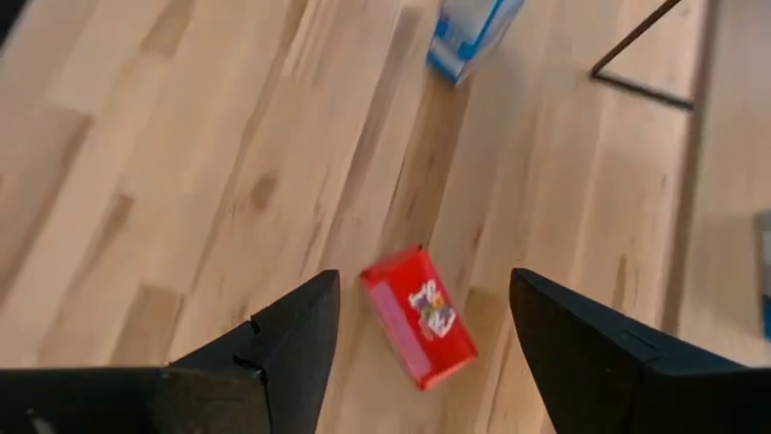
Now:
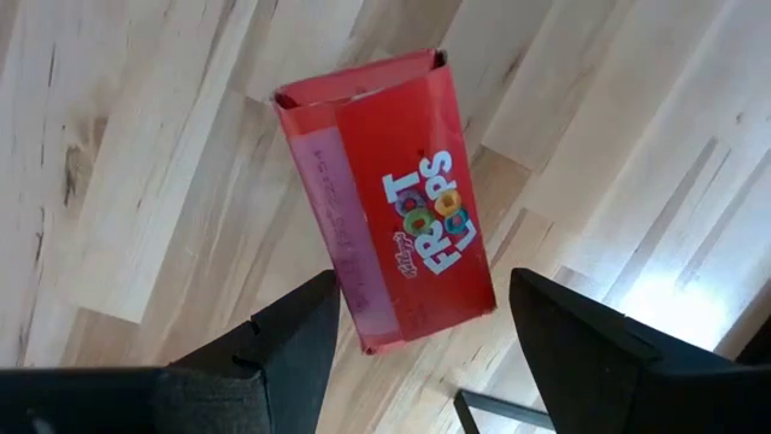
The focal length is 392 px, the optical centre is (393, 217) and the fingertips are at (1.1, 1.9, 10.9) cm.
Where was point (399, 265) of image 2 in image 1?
[424, 335]
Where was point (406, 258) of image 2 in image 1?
[426, 331]
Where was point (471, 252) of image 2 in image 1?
[456, 324]
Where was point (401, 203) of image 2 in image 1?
[418, 306]
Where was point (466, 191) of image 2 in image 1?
[446, 296]
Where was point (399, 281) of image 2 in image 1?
[426, 343]
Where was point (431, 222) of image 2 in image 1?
[433, 312]
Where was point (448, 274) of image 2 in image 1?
[447, 336]
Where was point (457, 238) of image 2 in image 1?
[447, 318]
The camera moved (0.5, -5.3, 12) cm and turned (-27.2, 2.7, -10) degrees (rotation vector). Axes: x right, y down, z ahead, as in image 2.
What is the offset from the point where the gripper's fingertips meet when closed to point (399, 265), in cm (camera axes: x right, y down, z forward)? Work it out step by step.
Same point in image 1: (424, 335)
Lens distortion: small
With the camera's turn undone = (424, 335) rotated by (27.2, -2.7, 10) degrees = (400, 147)
Parallax in y = 147 - 265 = -118 px
Pixels from centre = 147 - 217 = -70 px
Depth = (focal length · move down - pixels from centre · move ahead) / parallax = (392 · (-5.3) - (-70) · 12) / (-118) = (-2077.6 - (-840)) / (-118) = -1237.6 / (-118) = 10.5 cm
Right of the camera = (x - centre x) · depth / focal length = (399 - 393) · 10.5 / 392 = 0.2 cm
Down from the camera = (y - centre y) · depth / focal length = (265 - 217) · 10.5 / 392 = 1.3 cm
From the fingertips = (right, down, depth) - fingertips = (0.2, 1.3, 10.5) - (1.1, 1.9, 10.9) = (-0.9, -0.6, -0.4) cm
Between the fingers? yes
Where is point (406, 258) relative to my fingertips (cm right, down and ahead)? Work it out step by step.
Same point in image 1: (426, 331)
Lens distortion: small
With the camera's turn undone = (426, 331) rotated by (27.2, -2.7, 10) degrees = (403, 144)
Parallax in y = 144 - 258 = -114 px
Pixels from centre = 144 - 217 = -73 px
Depth = (focal length · move down - pixels from centre · move ahead) / parallax = (392 · (-5.3) - (-73) · 12) / (-114) = (-2077.6 - (-876)) / (-114) = -1201.6 / (-114) = 10.5 cm
Right of the camera = (x - centre x) · depth / focal length = (406 - 393) · 10.5 / 392 = 0.3 cm
Down from the camera = (y - centre y) · depth / focal length = (258 - 217) · 10.5 / 392 = 1.1 cm
From the fingertips = (right, down, depth) - fingertips = (0.3, 1.1, 10.5) - (1.1, 1.9, 10.9) = (-0.8, -0.8, -0.4) cm
Between the fingers? yes
